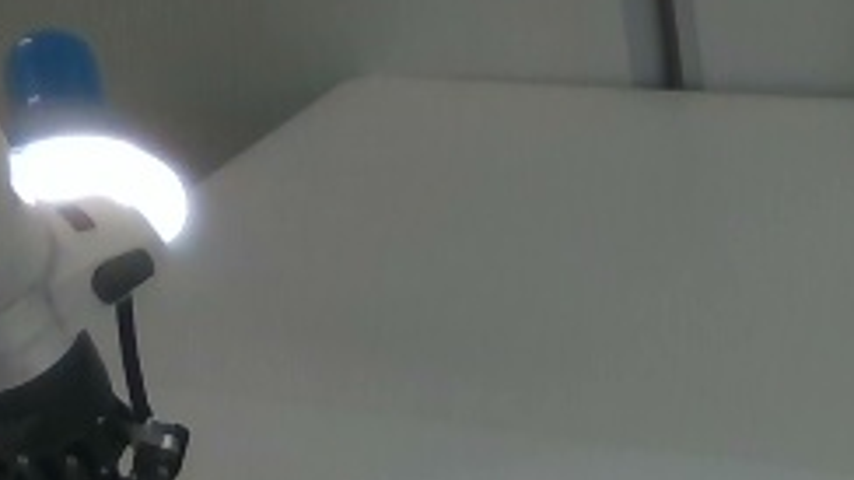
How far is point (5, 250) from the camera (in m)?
0.947
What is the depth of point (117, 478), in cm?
112.6
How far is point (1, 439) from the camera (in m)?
1.030
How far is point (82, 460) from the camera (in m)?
1.071
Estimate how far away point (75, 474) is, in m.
1.083
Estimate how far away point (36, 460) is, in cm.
107.9
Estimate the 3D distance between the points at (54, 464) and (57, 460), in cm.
0.4
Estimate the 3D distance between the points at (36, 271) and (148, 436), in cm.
13.4
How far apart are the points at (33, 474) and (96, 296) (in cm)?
12.9
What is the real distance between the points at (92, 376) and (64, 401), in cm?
2.2
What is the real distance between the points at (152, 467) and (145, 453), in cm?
0.9
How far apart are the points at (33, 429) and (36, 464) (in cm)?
5.7
